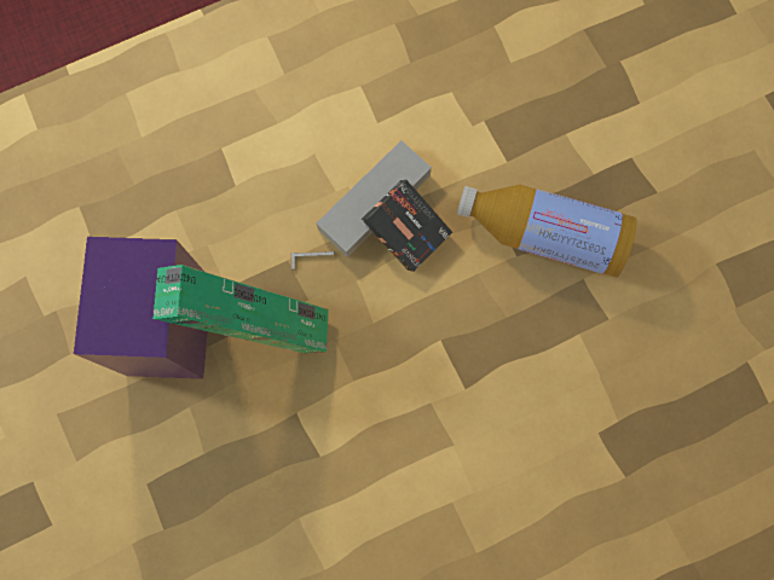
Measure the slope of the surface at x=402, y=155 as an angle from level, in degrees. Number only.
0
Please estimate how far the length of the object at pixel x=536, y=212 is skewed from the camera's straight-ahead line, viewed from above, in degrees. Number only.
72
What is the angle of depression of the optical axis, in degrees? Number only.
77
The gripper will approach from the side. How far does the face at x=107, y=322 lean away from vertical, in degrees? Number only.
90
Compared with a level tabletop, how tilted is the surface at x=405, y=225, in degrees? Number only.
25
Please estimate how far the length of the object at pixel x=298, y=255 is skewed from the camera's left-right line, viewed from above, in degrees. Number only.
2
